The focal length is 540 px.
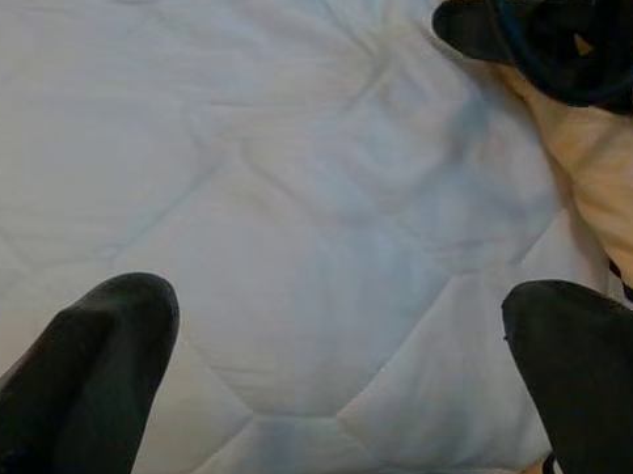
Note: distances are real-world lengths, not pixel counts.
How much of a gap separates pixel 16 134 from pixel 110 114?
4.3cm

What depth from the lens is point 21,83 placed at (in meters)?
0.256

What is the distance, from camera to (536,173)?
0.261 m

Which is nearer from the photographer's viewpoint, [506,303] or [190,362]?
[506,303]

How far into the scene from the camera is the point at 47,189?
23.4 cm

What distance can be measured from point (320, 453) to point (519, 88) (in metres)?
0.202

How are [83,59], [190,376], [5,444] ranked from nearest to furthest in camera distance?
[5,444] → [190,376] → [83,59]

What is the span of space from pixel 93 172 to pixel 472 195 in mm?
173

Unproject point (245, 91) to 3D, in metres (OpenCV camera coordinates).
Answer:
(-0.035, -0.071, 0.265)

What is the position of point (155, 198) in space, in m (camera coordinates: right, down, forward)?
(-0.071, -0.017, 0.237)

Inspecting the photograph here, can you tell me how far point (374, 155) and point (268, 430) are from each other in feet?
0.437

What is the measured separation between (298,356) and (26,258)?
12.2 centimetres

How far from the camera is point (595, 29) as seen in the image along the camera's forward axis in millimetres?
221

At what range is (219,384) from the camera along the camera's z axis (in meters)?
0.225

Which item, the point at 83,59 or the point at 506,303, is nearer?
the point at 506,303

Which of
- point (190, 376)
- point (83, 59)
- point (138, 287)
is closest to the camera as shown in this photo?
point (138, 287)

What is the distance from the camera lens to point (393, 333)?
236mm

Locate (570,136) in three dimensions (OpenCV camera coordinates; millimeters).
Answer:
(119, -47, 257)

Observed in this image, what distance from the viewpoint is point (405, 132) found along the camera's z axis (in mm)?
261

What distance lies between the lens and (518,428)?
0.819ft

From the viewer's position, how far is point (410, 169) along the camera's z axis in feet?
0.834

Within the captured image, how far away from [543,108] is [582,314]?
211 mm
